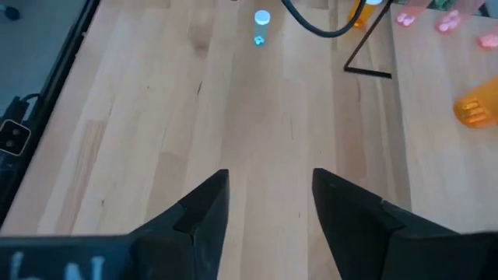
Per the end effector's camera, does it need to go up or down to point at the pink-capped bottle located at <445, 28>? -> up
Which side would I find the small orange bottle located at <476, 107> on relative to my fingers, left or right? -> right
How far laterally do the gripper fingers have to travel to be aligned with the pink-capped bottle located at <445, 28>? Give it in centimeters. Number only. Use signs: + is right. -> +24.5
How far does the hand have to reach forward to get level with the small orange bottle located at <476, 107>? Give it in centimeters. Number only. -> 16.5
